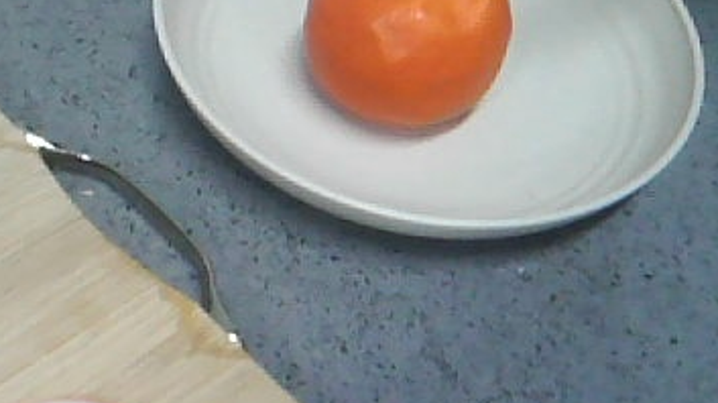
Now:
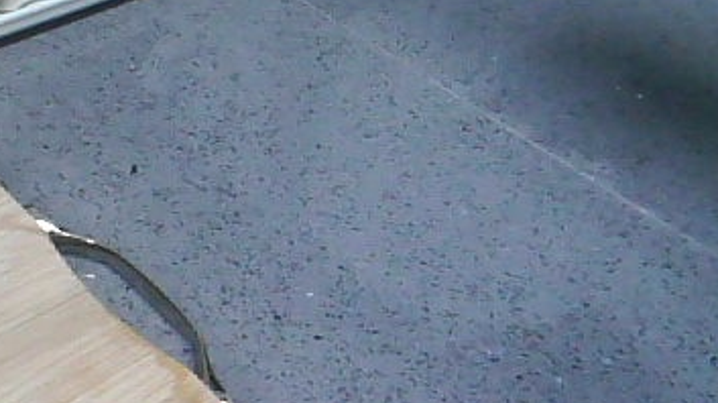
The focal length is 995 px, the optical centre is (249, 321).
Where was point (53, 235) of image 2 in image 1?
[45, 151]
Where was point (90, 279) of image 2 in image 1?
[87, 198]
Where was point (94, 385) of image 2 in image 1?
[93, 321]
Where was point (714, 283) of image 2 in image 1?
out of view
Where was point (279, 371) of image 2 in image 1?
[293, 296]
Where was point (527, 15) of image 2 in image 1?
out of view
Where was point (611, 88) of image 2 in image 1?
out of view
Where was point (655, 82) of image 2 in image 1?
out of view
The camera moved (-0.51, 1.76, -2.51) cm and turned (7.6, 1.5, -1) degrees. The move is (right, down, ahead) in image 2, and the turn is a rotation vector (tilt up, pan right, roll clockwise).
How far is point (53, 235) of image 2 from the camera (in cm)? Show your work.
Match in image 1: (45, 151)
Lens distortion: small
With the camera's turn undone = (45, 151) rotated by (-7.6, -1.5, 1) degrees = (23, 280)
Disparity in y = 280 - 235 = 45 px
Pixels from centre = 280 - 321 = -41 px
Depth = (focal length * move down - pixels from centre * move ahead) / disparity = (995 * 1.76 - (-41) * (-2.51)) / 45 = (1751.2 - 102.91) / 45 = 1648.29 / 45 = 36.6 cm
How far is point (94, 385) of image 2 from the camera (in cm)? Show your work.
Match in image 1: (93, 321)
Lens distortion: small
With the camera's turn undone = (93, 321) rotated by (-7.6, -1.5, 1) degrees = (64, 451)
Disparity in y = 451 - 385 = 66 px
Pixels from centre = 451 - 321 = 130 px
Depth = (focal length * move down - pixels from centre * move ahead) / disparity = (995 * 1.76 - 130 * (-2.51)) / 66 = (1751.2 - (-326.3)) / 66 = 2077.5 / 66 = 31.5 cm
